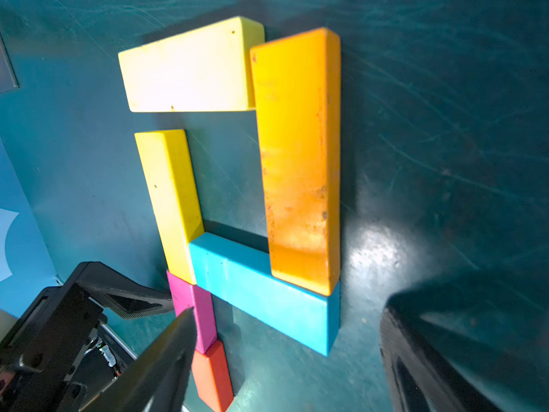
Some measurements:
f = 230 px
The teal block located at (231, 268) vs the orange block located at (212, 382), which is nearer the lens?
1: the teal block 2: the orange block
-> 1
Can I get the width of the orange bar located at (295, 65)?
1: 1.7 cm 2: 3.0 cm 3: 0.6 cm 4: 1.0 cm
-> 2
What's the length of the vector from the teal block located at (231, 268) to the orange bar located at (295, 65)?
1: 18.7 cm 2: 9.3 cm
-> 2
